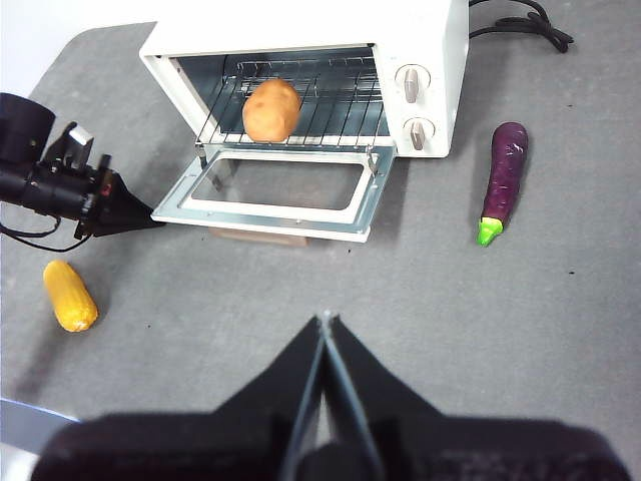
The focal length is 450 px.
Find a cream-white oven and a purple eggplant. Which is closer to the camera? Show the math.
Cream-white oven: at (421, 30), depth ~ 43.2 cm
Purple eggplant: at (503, 175), depth ~ 52.9 cm
Depths: 43.2 < 52.9
Closer: cream-white oven
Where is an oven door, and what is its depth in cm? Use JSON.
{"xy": [263, 216], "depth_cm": 56.5}
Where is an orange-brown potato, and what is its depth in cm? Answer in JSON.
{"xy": [269, 110], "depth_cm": 52.9}
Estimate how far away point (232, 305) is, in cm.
57.3
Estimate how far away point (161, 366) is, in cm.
55.3
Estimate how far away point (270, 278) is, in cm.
57.9
